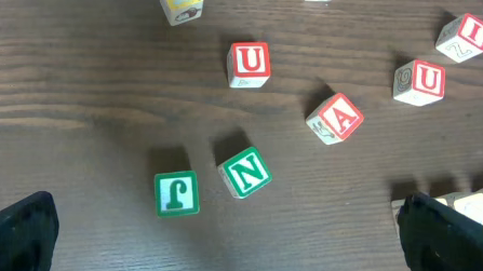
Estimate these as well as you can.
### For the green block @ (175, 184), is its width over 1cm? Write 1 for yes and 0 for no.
1

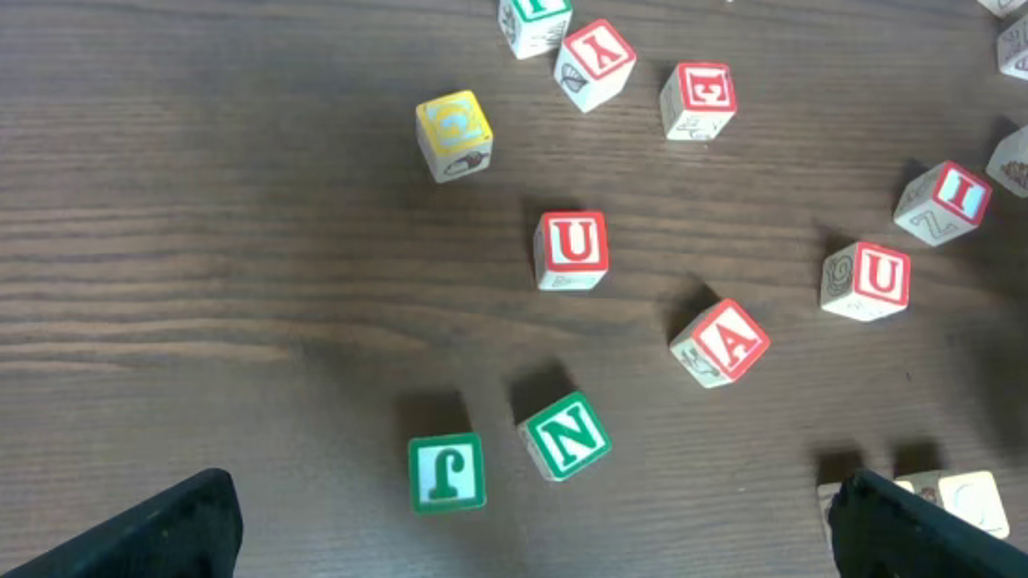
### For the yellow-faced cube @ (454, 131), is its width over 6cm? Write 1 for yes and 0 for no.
0

